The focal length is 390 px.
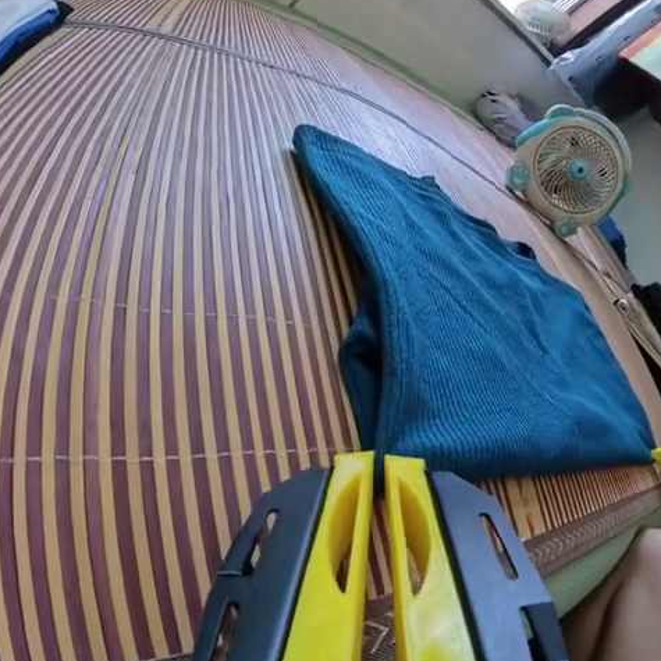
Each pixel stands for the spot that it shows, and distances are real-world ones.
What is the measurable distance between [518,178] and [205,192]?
122.6cm

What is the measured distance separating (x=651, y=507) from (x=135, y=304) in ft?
2.856

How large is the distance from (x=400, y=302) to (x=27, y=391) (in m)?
0.261

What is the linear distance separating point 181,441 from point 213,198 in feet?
0.784

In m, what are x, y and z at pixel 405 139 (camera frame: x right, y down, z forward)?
(0.149, -0.423, 0.822)

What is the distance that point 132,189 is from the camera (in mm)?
318

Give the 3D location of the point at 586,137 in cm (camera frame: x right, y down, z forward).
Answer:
(82.7, -73.6, 113.3)

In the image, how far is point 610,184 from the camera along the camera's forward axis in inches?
45.72

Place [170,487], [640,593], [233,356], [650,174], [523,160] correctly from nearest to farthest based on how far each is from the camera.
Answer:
[170,487]
[233,356]
[640,593]
[523,160]
[650,174]

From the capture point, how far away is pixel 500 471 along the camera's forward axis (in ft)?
1.084

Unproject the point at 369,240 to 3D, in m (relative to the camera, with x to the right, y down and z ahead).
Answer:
(0.034, -0.084, 0.362)

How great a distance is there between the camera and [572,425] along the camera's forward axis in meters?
0.408

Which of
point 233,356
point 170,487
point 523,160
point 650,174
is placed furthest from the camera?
point 650,174

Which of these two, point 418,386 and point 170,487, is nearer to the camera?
point 170,487

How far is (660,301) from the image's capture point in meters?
1.086

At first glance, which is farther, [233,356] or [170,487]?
[233,356]

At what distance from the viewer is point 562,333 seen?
649mm

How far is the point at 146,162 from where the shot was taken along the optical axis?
35.0cm

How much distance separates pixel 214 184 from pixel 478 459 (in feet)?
1.163

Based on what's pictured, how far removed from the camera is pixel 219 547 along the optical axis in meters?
0.187

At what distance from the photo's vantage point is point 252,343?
0.284 m

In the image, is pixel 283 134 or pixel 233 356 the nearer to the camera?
pixel 233 356

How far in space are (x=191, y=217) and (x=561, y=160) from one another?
133.6cm
